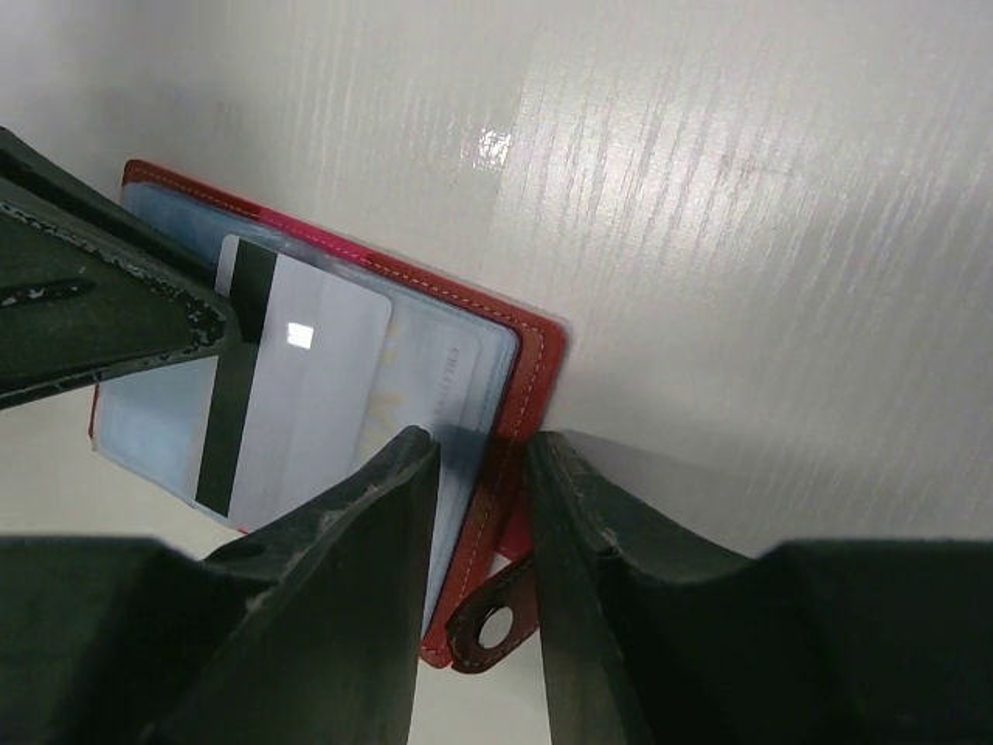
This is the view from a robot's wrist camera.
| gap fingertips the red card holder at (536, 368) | 0.9 in. |
